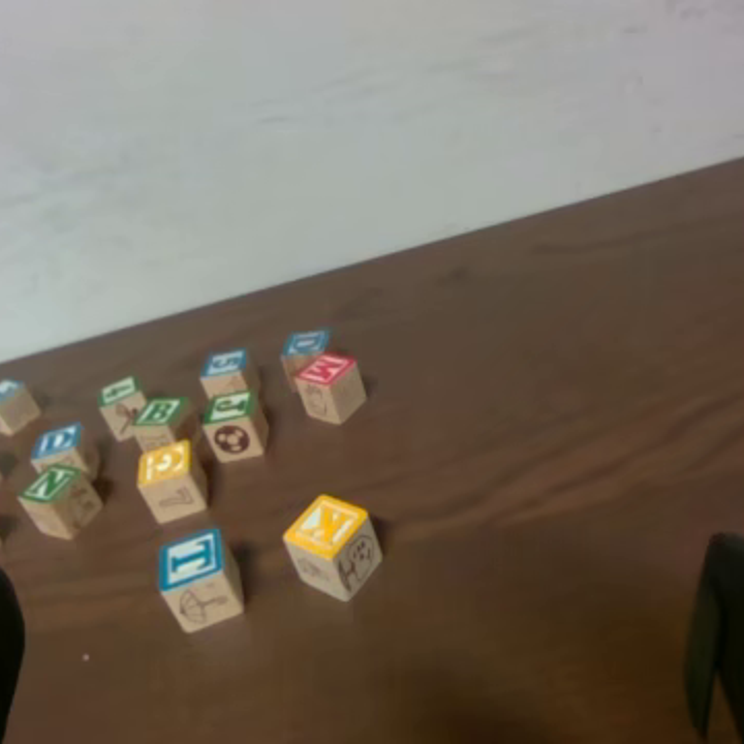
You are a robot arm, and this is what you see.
Determine whether the cube seen at <333, 546> is narrower than 3 inches. Yes or no?
=> Yes.
